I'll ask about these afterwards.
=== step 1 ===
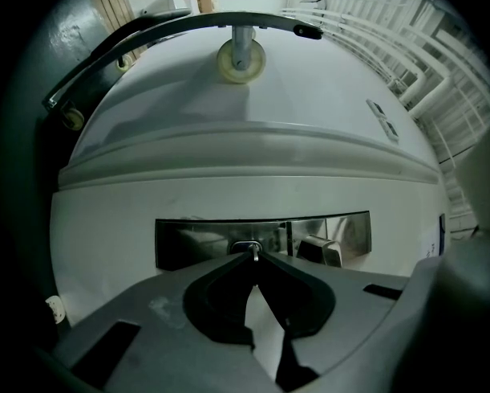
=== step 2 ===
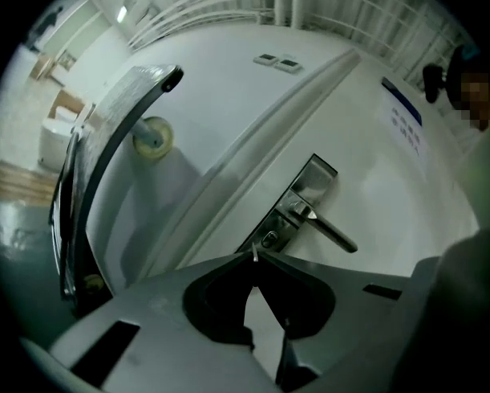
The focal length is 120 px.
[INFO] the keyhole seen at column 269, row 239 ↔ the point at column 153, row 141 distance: 15.5 inches
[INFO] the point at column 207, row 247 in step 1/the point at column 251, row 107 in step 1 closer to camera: The point at column 207, row 247 in step 1
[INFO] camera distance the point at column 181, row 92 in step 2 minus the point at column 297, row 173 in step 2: 6.0 inches
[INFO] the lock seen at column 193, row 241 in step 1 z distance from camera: 5.4 inches
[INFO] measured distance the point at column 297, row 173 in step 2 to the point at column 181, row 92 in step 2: 22.1 inches
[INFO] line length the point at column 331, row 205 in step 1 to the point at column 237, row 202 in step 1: 5.1 inches
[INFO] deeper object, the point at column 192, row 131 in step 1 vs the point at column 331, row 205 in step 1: The point at column 192, row 131 in step 1
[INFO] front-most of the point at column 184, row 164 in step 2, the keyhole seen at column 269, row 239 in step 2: The keyhole seen at column 269, row 239 in step 2
